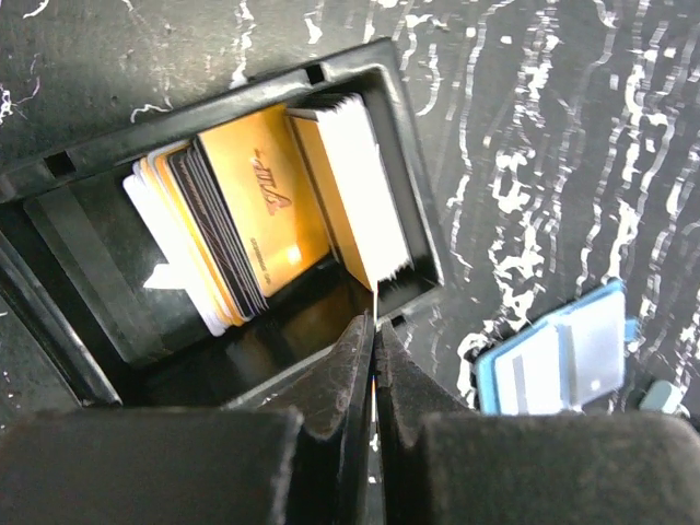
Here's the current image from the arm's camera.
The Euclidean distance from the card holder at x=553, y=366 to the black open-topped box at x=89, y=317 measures 0.326m.
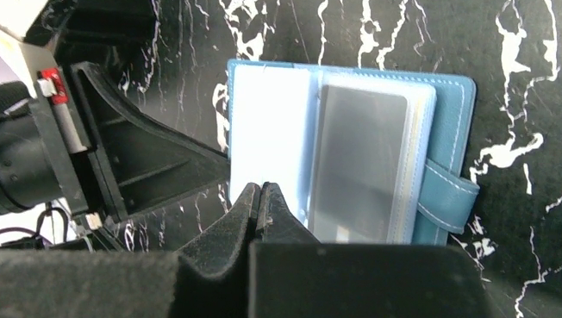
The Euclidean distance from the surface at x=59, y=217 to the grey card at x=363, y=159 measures 0.620m.
